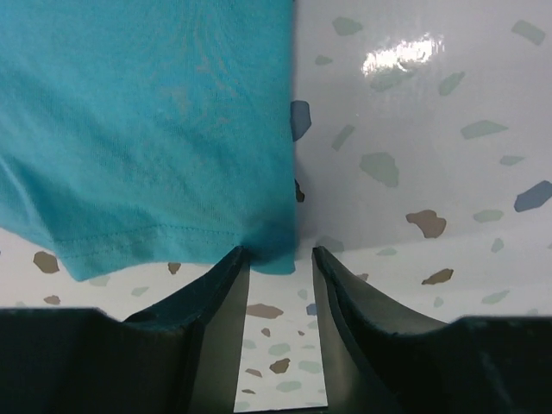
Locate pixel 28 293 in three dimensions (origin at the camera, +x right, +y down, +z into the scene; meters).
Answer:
(-0.138, 0.044, 0.181)

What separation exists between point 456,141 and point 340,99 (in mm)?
45

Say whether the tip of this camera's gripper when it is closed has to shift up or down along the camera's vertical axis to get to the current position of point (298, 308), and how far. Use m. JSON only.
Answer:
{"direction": "down", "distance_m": 0.033}

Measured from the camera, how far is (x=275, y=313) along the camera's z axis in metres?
0.184

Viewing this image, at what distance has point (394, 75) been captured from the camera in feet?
0.348

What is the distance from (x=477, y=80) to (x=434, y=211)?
5.3 cm

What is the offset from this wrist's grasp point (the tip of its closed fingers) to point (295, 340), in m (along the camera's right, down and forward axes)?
(0.009, 0.058, 0.050)

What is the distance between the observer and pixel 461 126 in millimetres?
116

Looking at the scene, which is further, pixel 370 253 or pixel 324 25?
pixel 370 253

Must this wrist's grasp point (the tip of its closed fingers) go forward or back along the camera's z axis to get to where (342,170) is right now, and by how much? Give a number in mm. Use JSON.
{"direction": "back", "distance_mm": 22}

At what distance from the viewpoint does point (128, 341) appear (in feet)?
0.142

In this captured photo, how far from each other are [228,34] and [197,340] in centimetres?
8.4

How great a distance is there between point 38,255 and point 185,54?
128 millimetres

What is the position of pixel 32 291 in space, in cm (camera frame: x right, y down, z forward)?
(-13.5, 4.3, 18.0)

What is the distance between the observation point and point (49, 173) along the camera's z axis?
0.418 ft

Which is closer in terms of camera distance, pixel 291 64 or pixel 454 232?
pixel 291 64

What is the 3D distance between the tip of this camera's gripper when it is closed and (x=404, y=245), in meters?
0.056

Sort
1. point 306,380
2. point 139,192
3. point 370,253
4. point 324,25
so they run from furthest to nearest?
point 306,380, point 370,253, point 139,192, point 324,25

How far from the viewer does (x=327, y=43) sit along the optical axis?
0.331 feet

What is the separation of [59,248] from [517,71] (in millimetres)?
177

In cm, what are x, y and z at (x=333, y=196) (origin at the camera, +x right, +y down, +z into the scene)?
(2.0, -0.6, 13.5)

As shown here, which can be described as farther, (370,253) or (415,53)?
(370,253)

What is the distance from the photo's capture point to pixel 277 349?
20.6 centimetres

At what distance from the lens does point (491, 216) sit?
13.9 centimetres

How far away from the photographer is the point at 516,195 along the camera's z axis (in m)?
0.132

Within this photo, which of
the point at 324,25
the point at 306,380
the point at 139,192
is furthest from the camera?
the point at 306,380

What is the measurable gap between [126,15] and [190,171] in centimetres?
5.2
